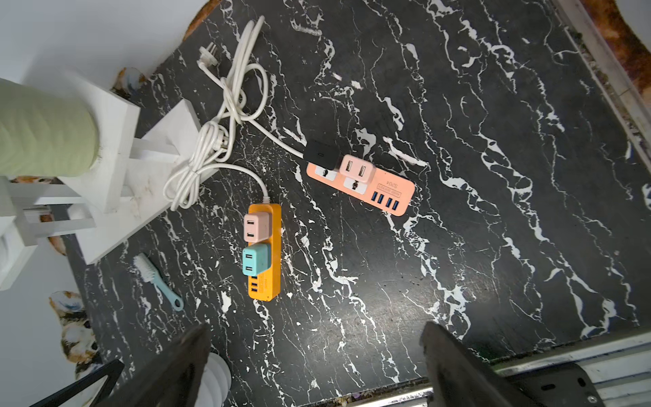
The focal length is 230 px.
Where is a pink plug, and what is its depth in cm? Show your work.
Position in the image: (256, 221)
Opposite edges: (243, 227), (271, 227)
Size in pixels = 271 - 243 = 28 px
Actual size: about 4.2 cm
Depth = focal length * actual size / size in pixels = 230 * 4.2 / 28 = 34.5 cm
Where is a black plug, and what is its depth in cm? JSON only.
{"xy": [322, 154], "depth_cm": 30.0}
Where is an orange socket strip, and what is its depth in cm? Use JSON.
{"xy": [265, 283], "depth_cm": 39.6}
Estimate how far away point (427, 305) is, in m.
0.343
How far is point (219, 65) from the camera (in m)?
0.439
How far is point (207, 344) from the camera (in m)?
0.093
